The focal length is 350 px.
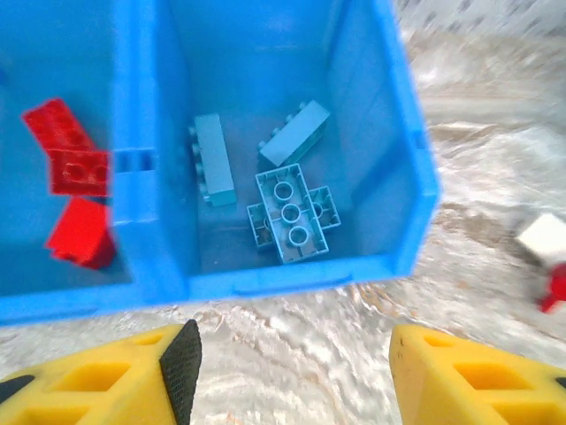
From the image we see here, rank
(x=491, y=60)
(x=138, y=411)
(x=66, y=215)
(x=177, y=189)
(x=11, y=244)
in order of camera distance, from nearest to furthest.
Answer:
(x=138, y=411) < (x=177, y=189) < (x=66, y=215) < (x=11, y=244) < (x=491, y=60)

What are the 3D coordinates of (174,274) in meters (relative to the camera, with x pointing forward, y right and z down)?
(0.187, -0.061, 0.033)

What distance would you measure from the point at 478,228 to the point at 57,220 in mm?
342

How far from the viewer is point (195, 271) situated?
23.3 centimetres

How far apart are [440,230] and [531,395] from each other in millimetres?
251

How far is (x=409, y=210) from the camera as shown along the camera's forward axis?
0.195 metres

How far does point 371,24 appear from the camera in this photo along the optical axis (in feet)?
0.733

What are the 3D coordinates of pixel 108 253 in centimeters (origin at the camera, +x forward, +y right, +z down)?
(24.8, -12.9, 2.9)

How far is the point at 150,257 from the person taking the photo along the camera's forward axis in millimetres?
175

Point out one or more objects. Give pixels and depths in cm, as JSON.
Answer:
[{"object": "bright blue rectangular plastic bin", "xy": [264, 285], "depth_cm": 21.3}]

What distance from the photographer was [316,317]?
263mm

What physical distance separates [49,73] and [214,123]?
163 millimetres

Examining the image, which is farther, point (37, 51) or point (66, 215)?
point (37, 51)

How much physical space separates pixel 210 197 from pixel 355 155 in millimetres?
115

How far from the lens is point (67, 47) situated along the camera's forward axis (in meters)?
0.286

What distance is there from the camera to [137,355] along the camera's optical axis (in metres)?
0.071

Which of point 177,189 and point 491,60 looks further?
point 491,60

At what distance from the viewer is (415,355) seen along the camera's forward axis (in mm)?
74
